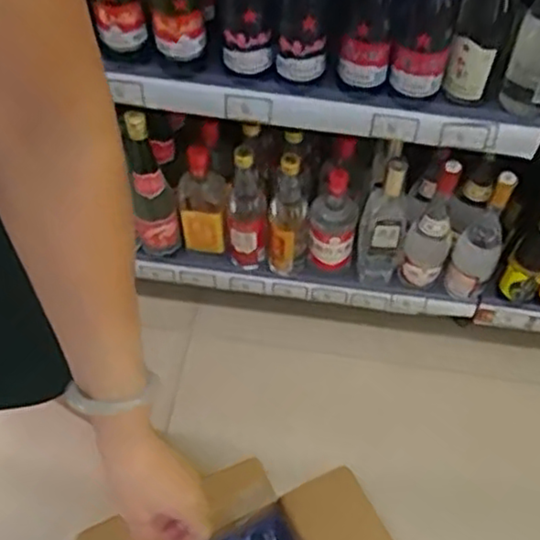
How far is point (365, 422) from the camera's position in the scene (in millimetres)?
1213

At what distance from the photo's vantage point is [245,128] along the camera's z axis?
1.077m

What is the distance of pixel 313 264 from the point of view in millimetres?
1249

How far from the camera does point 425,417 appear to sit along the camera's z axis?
120.5cm

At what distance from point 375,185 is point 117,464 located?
0.721 m

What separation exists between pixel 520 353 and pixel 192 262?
63.7 centimetres

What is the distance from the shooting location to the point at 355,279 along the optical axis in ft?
3.972

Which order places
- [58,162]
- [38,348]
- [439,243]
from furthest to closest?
[439,243] → [38,348] → [58,162]

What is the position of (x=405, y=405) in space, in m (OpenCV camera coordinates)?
(0.254, 0.253, 1.216)

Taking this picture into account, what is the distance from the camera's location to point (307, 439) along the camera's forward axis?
1214 millimetres

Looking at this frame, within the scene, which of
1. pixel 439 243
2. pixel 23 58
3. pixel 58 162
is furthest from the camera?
pixel 439 243

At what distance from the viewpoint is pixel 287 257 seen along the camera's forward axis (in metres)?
1.182

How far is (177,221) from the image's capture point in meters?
1.179

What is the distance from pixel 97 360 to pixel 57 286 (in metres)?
0.059

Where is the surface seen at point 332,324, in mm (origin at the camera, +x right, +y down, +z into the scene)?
(124, 111, 1313)

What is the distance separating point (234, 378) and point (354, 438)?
256mm

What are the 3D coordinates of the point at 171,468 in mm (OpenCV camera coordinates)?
(-84, 170, 555)

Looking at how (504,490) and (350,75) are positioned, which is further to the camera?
(504,490)

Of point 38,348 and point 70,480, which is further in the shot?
point 70,480

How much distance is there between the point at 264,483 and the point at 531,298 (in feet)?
2.195

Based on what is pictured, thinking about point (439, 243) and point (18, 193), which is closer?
point (18, 193)

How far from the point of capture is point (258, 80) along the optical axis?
3.151 ft

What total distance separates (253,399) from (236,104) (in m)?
0.543
